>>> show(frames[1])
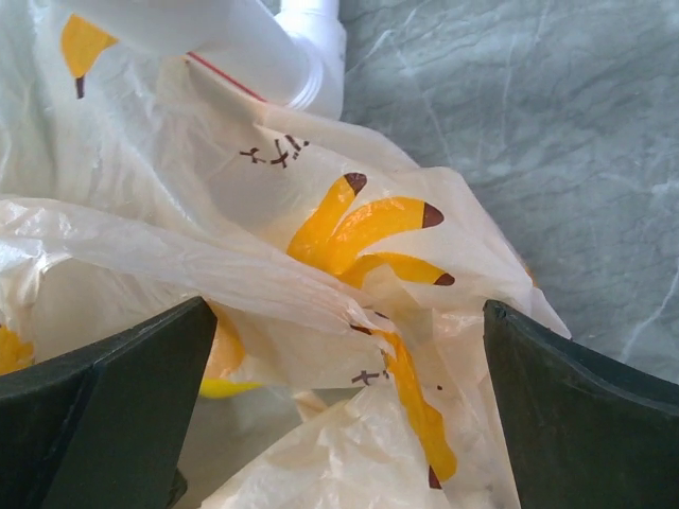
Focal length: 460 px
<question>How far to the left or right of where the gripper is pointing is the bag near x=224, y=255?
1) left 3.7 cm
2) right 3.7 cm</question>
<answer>1</answer>
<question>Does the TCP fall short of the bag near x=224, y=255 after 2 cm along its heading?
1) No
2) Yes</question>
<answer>1</answer>
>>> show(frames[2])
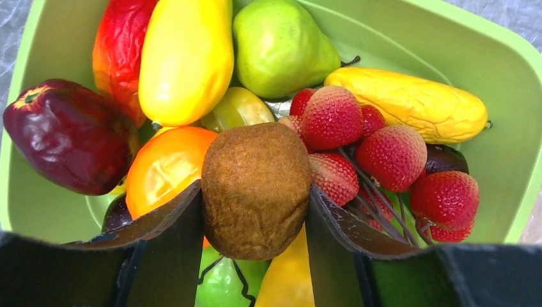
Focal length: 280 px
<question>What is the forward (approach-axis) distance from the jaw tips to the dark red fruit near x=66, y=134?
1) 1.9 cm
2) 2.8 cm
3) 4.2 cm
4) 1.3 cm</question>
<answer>3</answer>
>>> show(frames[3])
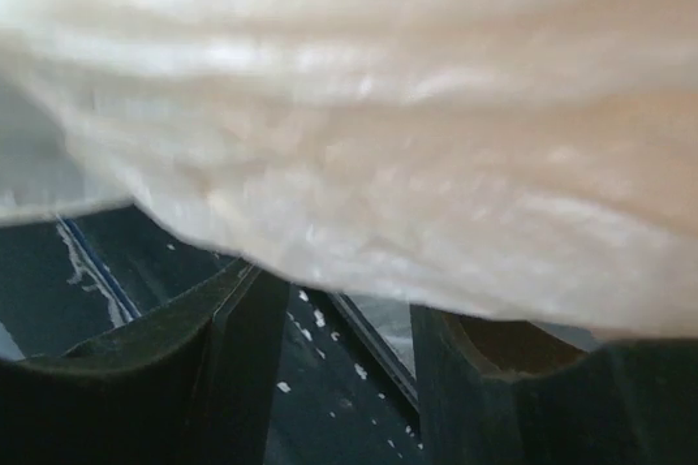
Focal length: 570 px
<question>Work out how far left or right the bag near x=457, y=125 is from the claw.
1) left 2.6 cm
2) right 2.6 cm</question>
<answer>2</answer>
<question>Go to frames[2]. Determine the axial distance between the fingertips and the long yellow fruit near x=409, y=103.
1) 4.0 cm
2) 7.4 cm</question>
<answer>2</answer>
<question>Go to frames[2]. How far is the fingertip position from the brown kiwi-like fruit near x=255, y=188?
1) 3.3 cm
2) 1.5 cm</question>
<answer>1</answer>
